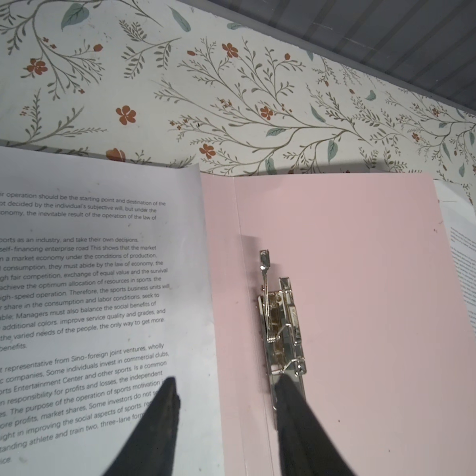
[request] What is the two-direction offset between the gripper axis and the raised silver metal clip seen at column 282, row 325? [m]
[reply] Aligning the claw with the raised silver metal clip seen at column 282, row 325 in the gripper frame takes 0.047 metres right and 0.070 metres down.
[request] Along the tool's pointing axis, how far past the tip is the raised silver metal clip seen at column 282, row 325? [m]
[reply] The raised silver metal clip seen at column 282, row 325 is 0.103 metres ahead.
